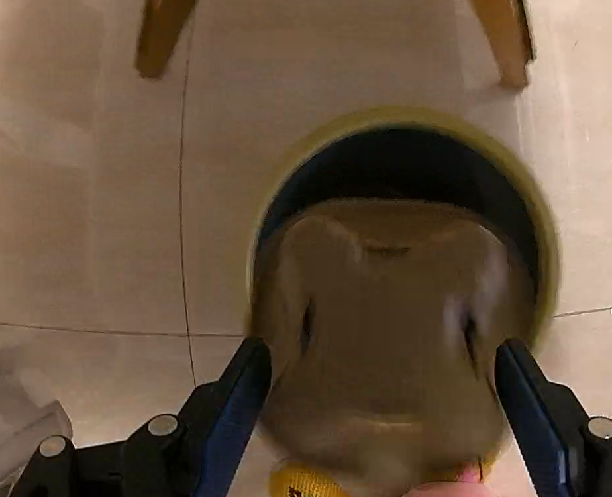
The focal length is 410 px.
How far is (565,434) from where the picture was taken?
6.3 centimetres

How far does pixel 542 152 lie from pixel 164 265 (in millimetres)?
357

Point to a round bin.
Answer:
(542, 218)

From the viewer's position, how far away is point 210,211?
34.3 cm

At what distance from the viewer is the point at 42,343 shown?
0.353 metres

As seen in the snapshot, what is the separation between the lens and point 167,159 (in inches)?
13.49

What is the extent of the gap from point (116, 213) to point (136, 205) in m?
0.023

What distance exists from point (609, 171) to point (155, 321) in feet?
1.505

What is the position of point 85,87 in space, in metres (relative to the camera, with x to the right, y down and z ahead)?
(-0.228, -0.156, 0.344)

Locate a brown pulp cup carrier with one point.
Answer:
(386, 324)

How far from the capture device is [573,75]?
1.028 feet

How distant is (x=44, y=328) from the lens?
35.4 cm

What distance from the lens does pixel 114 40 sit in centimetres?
33.9

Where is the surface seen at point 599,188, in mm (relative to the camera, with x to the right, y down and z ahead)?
(283, -59, 320)

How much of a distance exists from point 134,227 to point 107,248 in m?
0.035

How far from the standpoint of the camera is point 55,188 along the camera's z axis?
0.350 metres
